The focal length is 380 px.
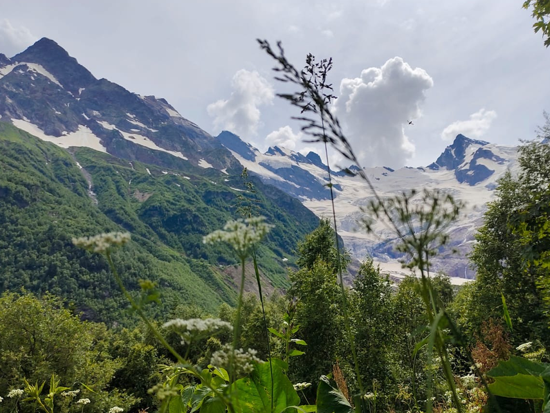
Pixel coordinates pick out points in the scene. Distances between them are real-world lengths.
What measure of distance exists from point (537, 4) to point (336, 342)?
25294 millimetres

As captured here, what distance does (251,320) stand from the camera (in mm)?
38031

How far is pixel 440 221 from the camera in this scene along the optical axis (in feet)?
3.91

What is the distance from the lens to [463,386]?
4149 millimetres

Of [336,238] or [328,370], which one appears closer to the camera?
[336,238]

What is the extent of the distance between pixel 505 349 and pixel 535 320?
28.4m

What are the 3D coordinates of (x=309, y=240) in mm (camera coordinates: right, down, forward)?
(3721, 3789, 41132)

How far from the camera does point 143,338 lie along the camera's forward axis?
5627 centimetres

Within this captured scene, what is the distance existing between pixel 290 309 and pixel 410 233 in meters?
1.42

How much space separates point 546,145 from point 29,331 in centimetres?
4831

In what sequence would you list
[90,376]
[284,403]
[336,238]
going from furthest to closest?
[90,376], [284,403], [336,238]

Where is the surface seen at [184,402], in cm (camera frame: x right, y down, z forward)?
(-50, 110, 211)

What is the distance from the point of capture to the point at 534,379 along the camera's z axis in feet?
3.41

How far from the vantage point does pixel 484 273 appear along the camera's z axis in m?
28.7

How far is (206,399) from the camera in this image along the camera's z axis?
184 cm

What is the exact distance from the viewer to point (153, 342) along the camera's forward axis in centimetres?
5302

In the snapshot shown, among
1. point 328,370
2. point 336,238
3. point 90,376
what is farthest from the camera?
point 90,376

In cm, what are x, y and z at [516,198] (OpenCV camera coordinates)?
(1713, -53, 2665)

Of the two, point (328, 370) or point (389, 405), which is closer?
point (389, 405)

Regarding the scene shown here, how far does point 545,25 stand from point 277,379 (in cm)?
967

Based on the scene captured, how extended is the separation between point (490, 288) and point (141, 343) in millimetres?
42885

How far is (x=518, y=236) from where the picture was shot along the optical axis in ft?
80.7
